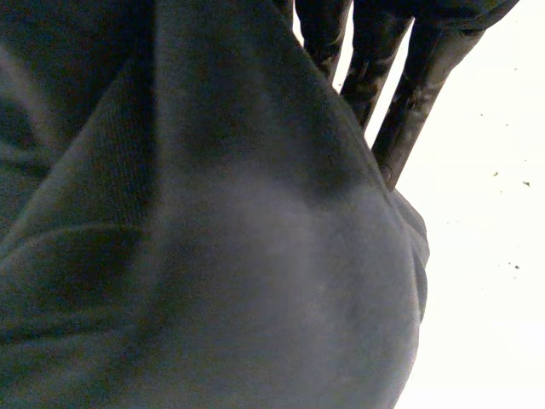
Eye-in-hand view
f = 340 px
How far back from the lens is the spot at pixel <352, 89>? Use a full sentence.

The spot at pixel <352, 89> has a depth from the camera of 128 millimetres.

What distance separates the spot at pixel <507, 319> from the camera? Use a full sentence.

From where the picture was taken, the spot at pixel <507, 319> is about 463 millimetres away.

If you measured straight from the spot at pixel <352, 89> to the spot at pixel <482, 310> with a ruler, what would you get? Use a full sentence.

The spot at pixel <482, 310> lies at a distance from the spot at pixel <352, 89> of about 491 millimetres.

